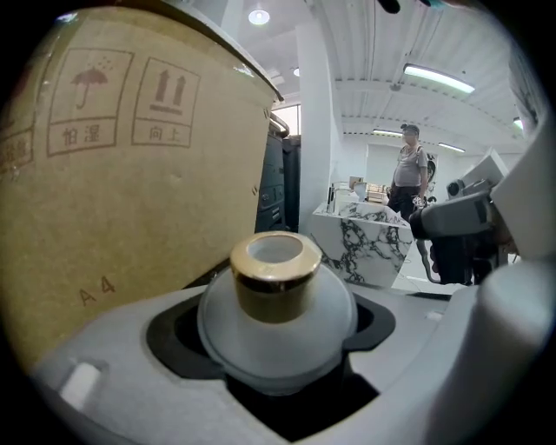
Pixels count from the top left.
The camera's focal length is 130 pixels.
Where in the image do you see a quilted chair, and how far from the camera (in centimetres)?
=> This photo doesn't show any quilted chair.
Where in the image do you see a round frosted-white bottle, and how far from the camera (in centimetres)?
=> <276, 304>, 6.3 cm
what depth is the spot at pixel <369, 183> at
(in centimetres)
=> approx. 485.2 cm
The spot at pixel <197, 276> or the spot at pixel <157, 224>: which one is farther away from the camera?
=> the spot at pixel <197, 276>
